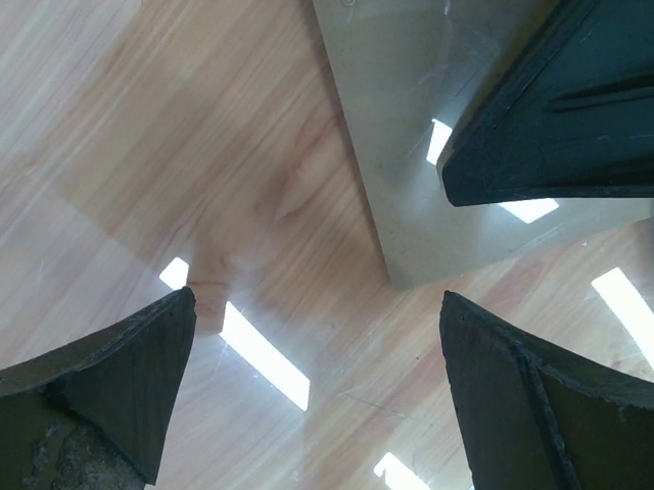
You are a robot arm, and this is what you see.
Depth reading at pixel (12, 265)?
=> Around 6.7 in.
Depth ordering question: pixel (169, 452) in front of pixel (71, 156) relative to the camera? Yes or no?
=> No.
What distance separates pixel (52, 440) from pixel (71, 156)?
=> Around 5.0 in.
